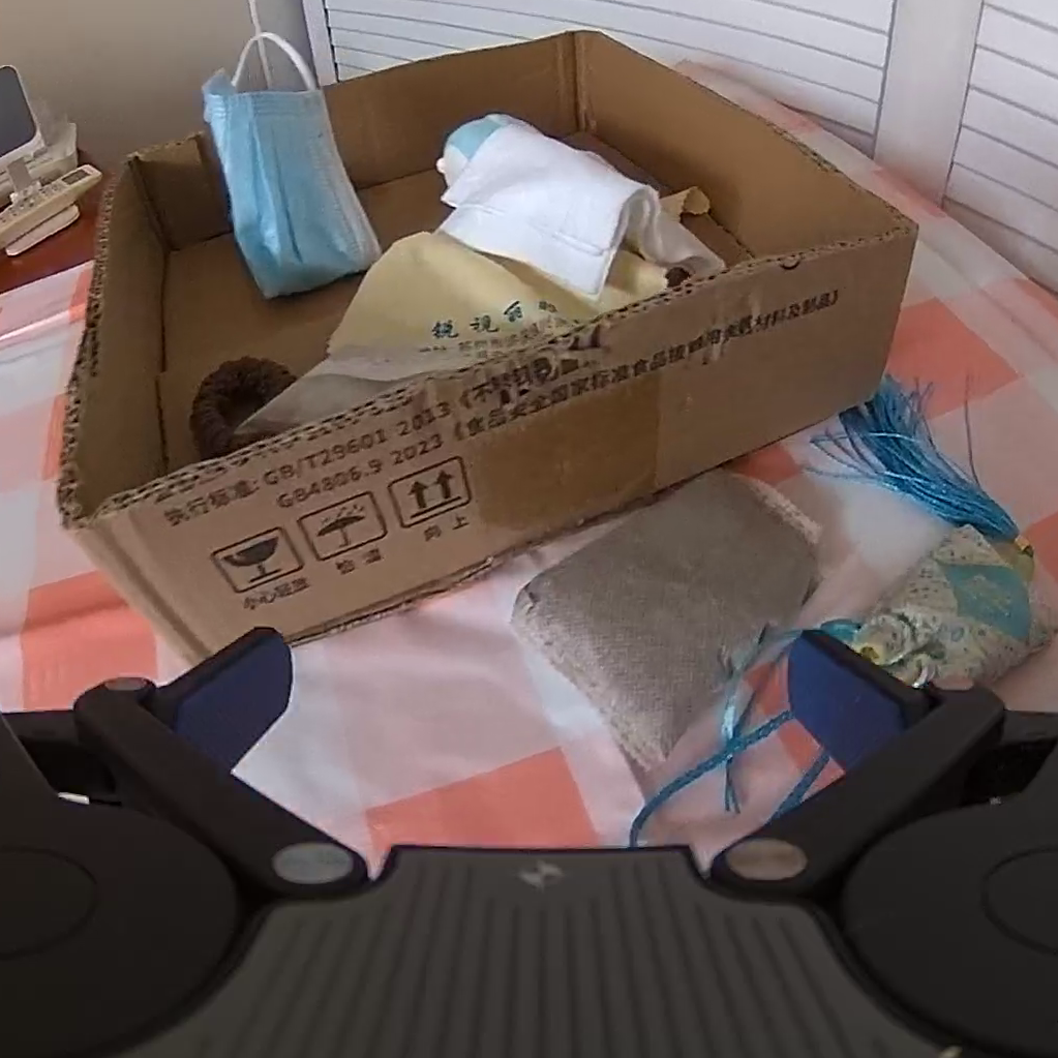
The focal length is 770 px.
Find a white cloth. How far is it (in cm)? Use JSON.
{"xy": [534, 200], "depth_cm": 26.7}
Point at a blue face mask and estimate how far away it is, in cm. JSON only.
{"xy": [303, 233], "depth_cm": 29.4}
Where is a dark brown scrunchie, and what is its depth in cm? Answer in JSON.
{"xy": [240, 387], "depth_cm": 25.3}
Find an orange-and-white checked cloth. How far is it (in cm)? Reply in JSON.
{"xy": [424, 727], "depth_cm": 20.1}
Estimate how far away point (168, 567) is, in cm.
17.5
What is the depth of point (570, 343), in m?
0.182
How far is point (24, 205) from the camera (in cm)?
52.8
